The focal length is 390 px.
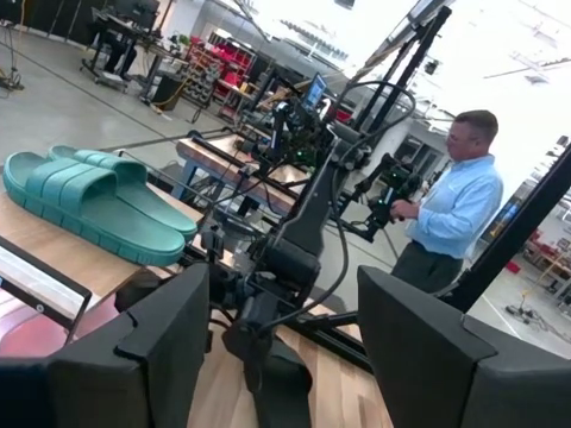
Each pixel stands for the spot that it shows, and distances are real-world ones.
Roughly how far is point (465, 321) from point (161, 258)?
0.443 meters

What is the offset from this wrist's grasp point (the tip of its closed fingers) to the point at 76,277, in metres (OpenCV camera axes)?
(-0.225, 0.048, 0.285)

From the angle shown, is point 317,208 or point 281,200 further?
point 281,200

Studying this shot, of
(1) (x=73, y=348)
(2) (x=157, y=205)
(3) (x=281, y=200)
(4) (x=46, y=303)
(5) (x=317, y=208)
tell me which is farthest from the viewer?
(3) (x=281, y=200)

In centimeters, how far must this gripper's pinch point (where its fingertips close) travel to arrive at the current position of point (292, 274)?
50.7

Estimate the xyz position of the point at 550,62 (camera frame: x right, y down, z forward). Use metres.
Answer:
(2.720, -1.565, 4.182)

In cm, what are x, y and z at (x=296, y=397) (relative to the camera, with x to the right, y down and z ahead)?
(1.7, 28.9, 60.4)

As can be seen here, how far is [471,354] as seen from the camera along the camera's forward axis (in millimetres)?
62

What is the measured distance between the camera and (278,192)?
1851mm

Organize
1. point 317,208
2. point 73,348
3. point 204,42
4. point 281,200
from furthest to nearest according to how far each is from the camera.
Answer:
point 204,42, point 281,200, point 317,208, point 73,348

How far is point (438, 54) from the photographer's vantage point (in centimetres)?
443.9

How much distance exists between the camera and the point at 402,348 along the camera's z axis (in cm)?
8.0

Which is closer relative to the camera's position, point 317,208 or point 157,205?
point 157,205

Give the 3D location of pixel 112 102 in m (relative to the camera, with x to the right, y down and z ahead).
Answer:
(-2.157, -1.386, 4.628)

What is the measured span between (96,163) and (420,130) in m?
4.338

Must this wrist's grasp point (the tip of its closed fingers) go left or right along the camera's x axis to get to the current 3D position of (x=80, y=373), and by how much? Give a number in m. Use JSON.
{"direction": "left", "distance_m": 0.025}

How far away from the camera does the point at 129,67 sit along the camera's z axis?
4.828m

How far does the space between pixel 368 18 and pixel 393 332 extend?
5076mm

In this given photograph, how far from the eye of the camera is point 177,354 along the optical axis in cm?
7.3

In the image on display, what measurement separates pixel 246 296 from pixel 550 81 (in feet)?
15.967

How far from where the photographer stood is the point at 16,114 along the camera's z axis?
10.315 ft

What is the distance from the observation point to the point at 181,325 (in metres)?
0.075

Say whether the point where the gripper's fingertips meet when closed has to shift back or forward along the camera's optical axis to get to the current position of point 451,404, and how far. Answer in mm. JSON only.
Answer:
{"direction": "back", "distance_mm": 46}

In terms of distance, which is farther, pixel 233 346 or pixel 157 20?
pixel 157 20

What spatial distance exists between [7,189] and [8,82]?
3.918 meters

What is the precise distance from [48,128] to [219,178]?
2332mm

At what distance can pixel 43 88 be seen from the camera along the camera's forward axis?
159.08 inches
